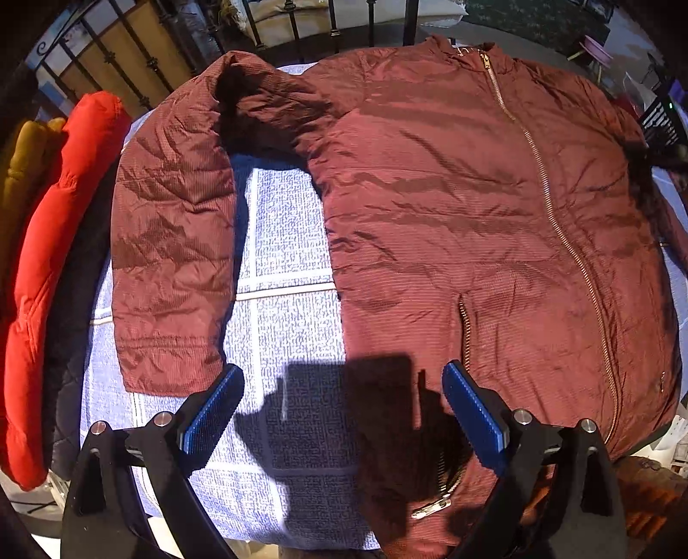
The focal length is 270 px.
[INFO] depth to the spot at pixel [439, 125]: 219 millimeters
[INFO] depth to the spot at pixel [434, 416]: 151 millimeters
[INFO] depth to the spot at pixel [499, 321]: 175 millimeters
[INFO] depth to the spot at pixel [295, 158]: 241 millimeters
